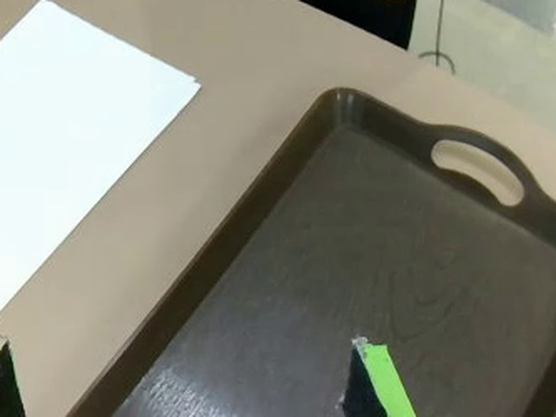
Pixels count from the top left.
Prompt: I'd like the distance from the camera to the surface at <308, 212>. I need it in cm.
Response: 47.6 centimeters

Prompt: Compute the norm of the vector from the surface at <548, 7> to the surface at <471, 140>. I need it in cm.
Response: 157.4 centimeters

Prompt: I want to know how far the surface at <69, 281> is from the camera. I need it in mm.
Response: 457 millimeters

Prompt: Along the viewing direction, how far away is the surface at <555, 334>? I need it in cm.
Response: 43.1 centimeters

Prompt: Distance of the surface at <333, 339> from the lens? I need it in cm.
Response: 43.4 centimeters

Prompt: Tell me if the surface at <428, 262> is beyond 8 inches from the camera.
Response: yes

